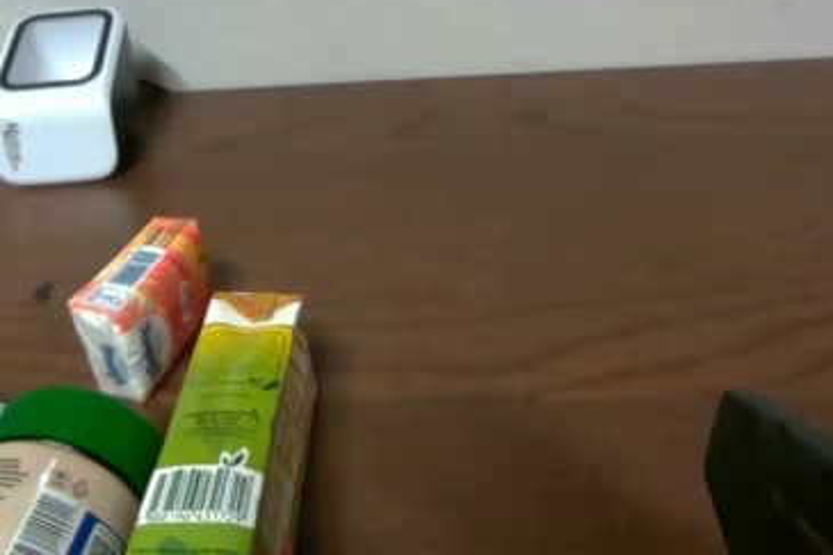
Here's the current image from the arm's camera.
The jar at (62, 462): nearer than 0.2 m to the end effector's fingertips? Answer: Yes.
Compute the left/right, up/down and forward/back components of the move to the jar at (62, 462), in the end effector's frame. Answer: Left 0.079 m, down 0.095 m and forward 0.097 m.
